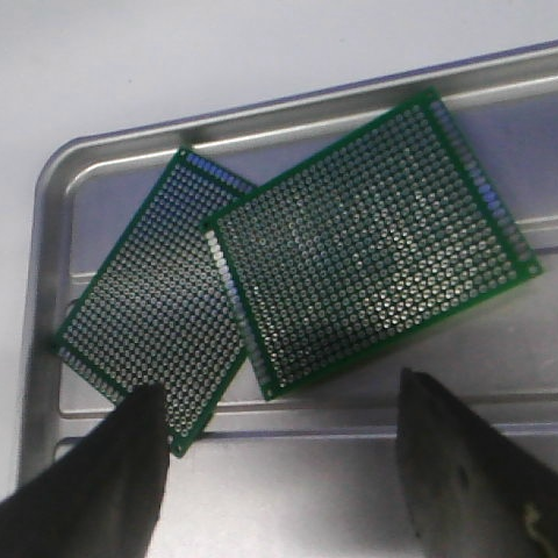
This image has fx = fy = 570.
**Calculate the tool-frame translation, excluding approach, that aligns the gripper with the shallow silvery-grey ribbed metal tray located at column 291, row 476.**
0.002m right, 0.037m down

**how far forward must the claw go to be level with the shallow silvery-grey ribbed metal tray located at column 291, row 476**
~0.028m

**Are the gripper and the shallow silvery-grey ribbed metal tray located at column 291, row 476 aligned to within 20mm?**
no

